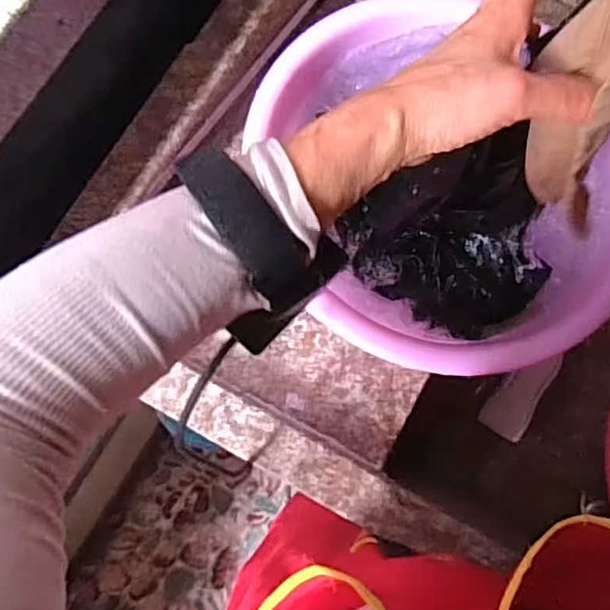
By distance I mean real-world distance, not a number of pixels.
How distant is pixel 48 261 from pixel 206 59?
345 mm

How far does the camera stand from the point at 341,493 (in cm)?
49.5

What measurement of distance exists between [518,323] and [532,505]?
11.94 inches

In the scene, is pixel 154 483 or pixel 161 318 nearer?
pixel 161 318

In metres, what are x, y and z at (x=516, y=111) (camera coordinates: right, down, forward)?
(0.091, -0.084, 0.238)

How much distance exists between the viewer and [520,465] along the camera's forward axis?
2.253 feet

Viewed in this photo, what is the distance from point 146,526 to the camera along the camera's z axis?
133.1cm

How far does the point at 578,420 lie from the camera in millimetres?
676

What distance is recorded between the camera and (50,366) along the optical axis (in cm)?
22.6

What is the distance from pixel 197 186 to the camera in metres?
0.245

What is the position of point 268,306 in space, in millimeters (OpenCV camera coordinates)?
(-14, -1, 279)

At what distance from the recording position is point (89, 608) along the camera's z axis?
1.337 metres

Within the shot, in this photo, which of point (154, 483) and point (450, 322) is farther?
point (154, 483)

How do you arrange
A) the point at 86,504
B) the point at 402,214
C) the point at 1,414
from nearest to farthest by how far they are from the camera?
the point at 1,414 < the point at 402,214 < the point at 86,504

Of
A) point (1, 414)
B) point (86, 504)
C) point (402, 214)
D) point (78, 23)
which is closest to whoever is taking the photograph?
point (1, 414)

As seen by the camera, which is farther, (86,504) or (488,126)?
(86,504)

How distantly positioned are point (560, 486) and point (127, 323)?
1.981 ft

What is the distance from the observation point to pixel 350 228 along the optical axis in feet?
1.671

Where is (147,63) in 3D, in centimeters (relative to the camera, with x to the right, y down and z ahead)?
(-14.0, -22.4, 56.6)

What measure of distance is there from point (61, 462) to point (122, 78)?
1.373ft

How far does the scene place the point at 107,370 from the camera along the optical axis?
23.7 centimetres

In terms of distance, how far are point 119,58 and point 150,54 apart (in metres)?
0.032

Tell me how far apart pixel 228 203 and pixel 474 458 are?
560 mm
